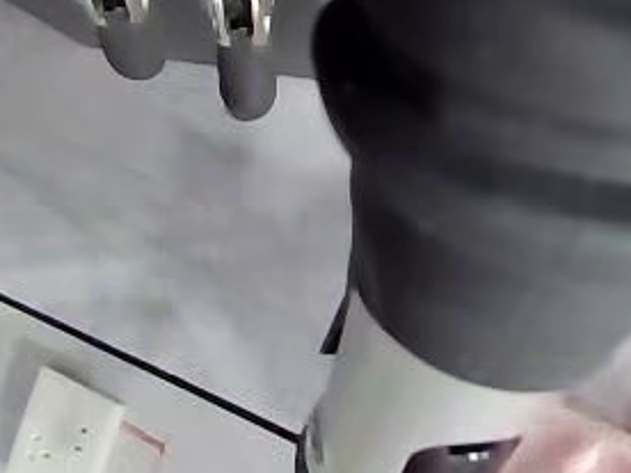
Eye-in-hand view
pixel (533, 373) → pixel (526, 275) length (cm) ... 1.4
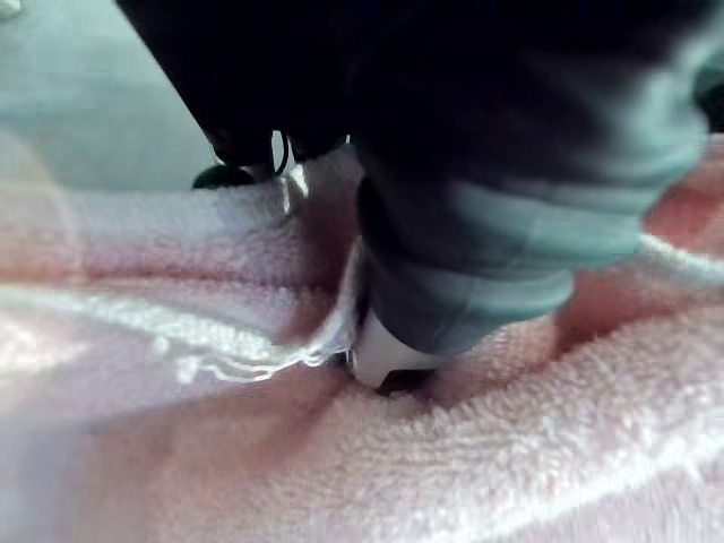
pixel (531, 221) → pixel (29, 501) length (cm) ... 16.0
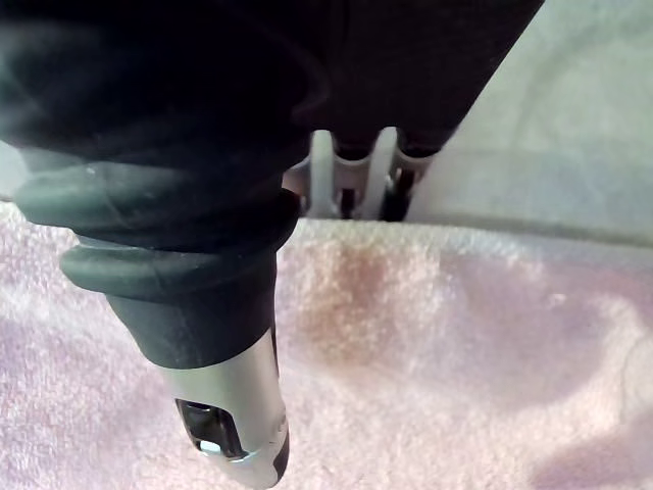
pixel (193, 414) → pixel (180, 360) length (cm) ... 1.7
